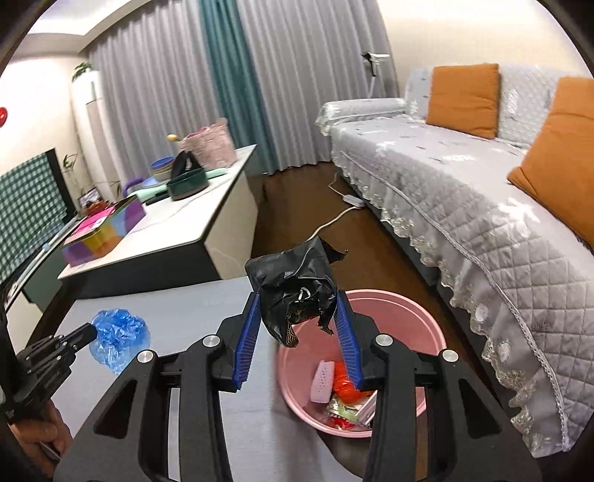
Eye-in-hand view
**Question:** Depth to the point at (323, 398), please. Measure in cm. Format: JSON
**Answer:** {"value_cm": 36.0}

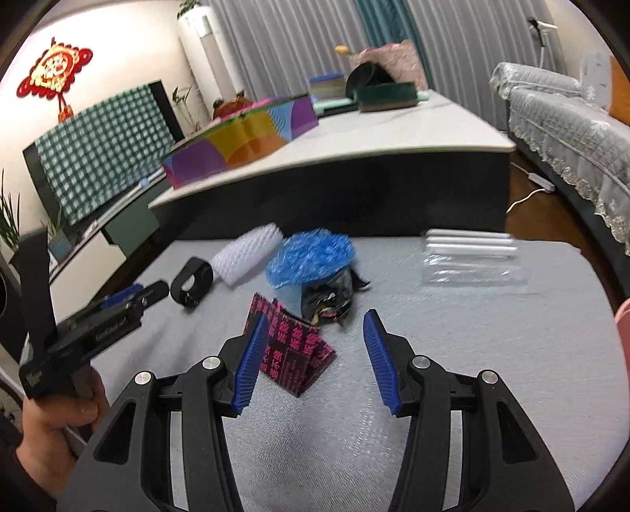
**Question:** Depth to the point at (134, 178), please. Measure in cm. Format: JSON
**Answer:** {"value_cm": 111.2}

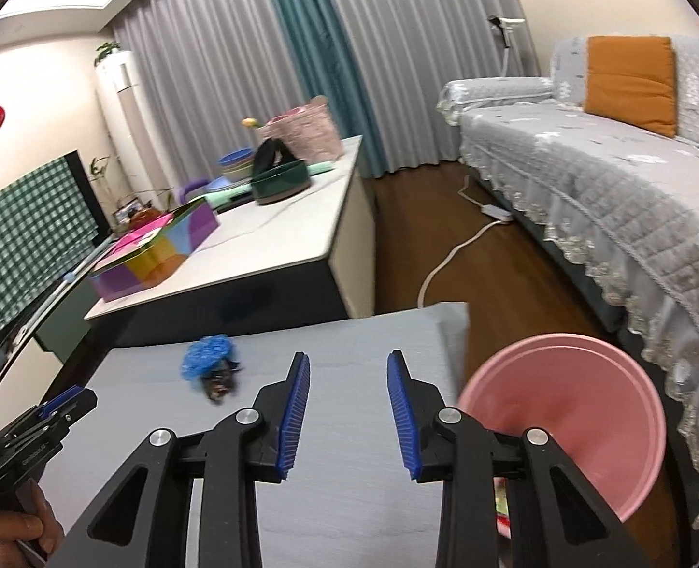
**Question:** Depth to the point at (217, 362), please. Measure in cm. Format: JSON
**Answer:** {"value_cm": 34.1}

